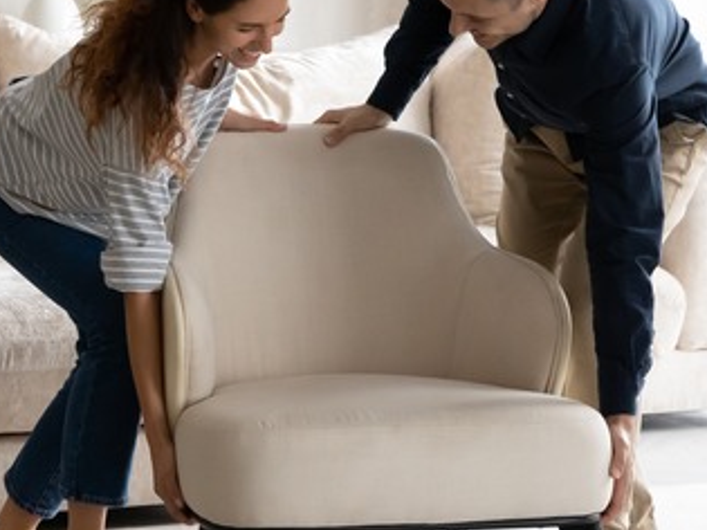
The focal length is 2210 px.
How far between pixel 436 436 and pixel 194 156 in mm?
574

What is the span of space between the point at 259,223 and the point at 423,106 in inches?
72.2

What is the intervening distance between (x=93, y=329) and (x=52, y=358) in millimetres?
508

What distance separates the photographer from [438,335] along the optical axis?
3293mm

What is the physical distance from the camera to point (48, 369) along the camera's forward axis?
3.72 meters

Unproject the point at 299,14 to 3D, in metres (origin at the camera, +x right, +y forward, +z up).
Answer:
(-0.17, 6.95, 0.79)

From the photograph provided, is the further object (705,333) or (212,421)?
(705,333)

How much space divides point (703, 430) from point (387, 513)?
2.03m

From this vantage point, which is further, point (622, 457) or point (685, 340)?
point (685, 340)

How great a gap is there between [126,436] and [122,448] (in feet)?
0.06

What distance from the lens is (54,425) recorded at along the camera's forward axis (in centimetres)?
337

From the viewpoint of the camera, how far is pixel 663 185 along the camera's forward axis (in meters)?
3.34

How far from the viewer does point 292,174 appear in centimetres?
329

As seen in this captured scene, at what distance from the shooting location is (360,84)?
16.3ft

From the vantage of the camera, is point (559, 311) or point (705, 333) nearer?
point (559, 311)

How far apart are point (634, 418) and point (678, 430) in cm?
178

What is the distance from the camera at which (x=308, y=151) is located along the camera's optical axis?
10.8ft

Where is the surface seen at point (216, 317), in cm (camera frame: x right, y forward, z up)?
(-20, 318, -8)

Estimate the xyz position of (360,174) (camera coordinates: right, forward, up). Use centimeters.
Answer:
(1, 331, 14)

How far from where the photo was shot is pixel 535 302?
3159mm

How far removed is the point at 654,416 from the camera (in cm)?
498
